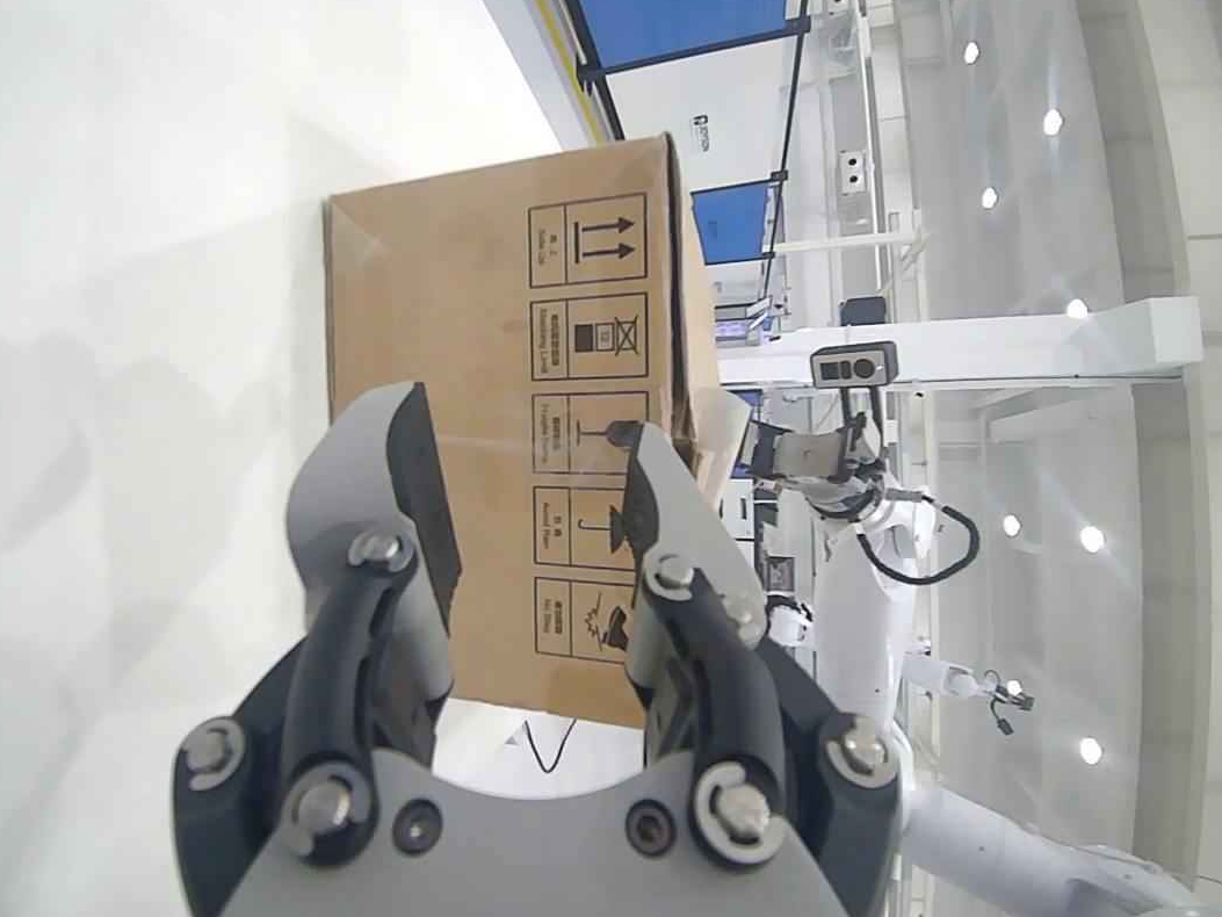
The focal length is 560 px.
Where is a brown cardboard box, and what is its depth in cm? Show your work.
Location: (546, 295)
Endpoints: (510, 164), (543, 709)
Span in pixels = √((543 - 510)² + (709 - 164)²) = 546 px
Actual span ≈ 22.6 cm
Depth = focal length × actual span / span in pixels = 560 × 22.6 / 546 = 23.2 cm
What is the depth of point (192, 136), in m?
0.197
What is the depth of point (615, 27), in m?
2.596
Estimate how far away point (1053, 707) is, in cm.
540.7
